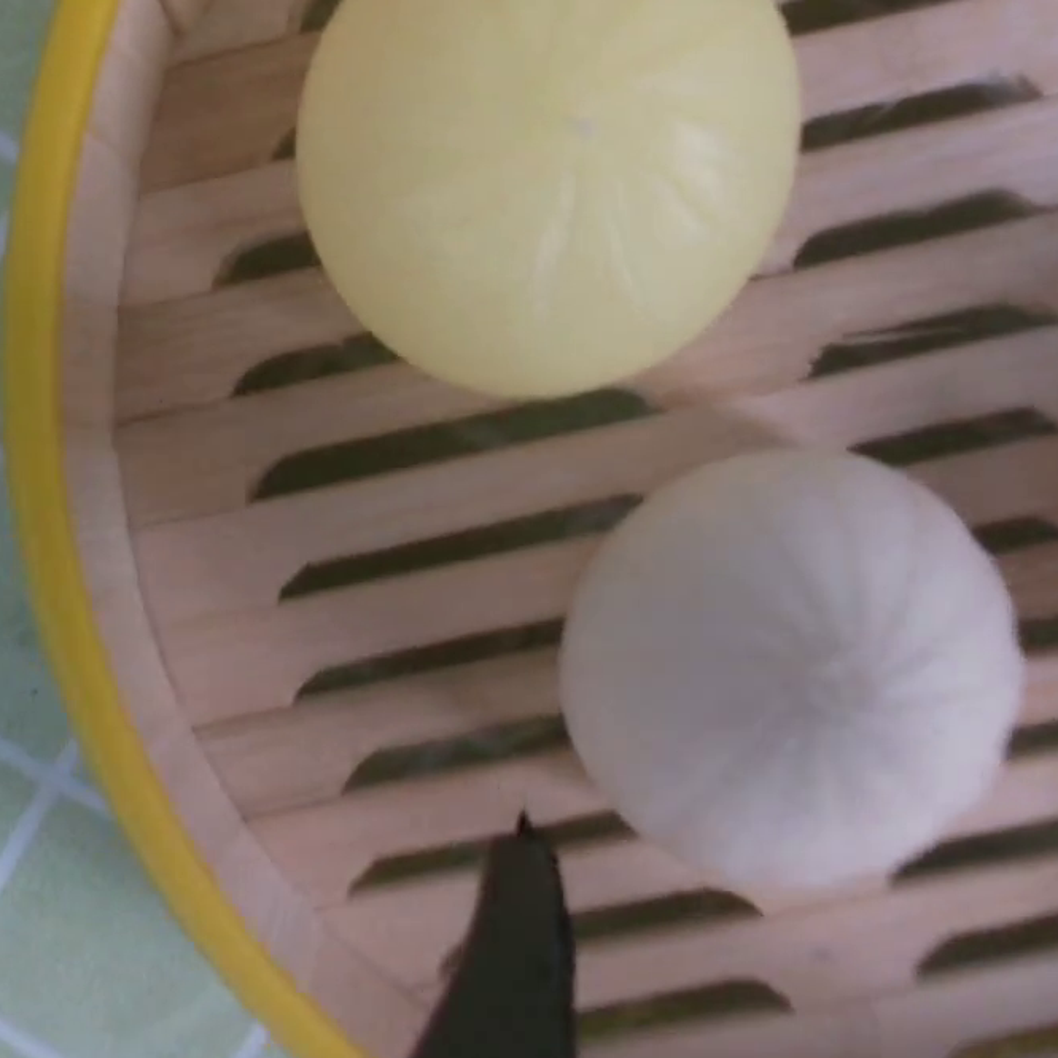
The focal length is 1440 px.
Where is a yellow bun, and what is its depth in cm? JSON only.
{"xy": [548, 140], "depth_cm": 14.9}
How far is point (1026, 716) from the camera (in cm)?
18.7
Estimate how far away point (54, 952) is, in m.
0.224
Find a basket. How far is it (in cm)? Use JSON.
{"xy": [315, 527], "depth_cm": 18.8}
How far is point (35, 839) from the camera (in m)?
0.223
